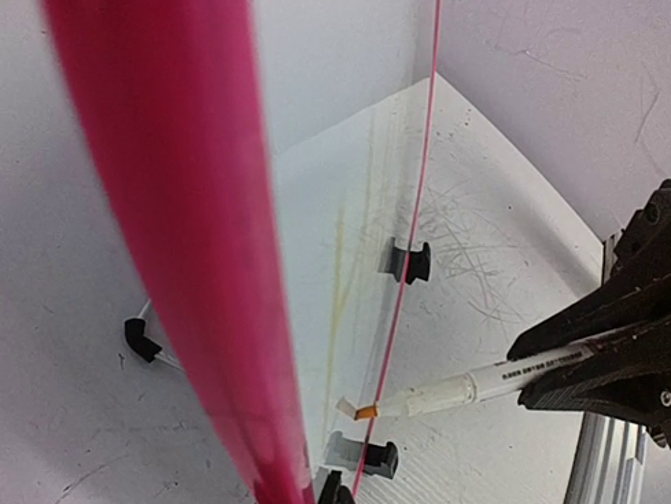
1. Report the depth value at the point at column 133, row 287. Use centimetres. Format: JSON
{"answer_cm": 25.7}
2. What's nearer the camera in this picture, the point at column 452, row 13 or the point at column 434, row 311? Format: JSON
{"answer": "point at column 434, row 311"}
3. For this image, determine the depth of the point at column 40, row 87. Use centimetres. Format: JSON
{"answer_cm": 29.4}
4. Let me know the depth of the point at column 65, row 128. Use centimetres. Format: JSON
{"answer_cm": 28.8}
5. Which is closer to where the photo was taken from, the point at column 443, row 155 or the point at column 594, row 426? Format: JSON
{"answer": "point at column 594, row 426"}
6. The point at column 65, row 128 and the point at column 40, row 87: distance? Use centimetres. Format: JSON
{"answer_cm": 5.0}
